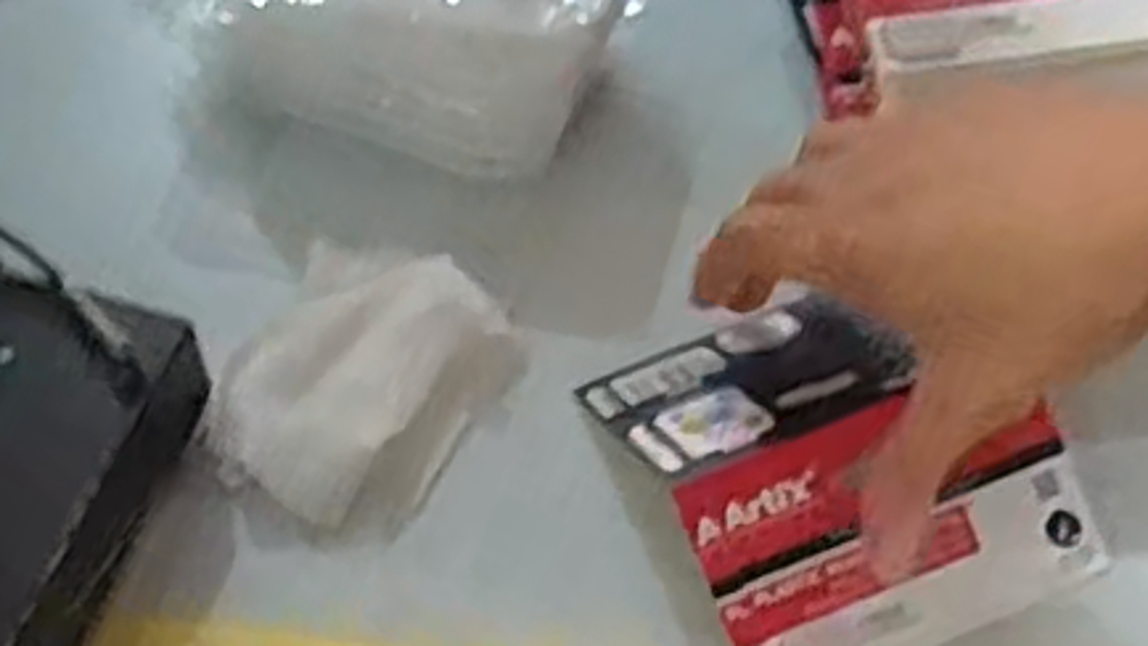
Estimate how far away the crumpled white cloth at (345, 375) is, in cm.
43.7
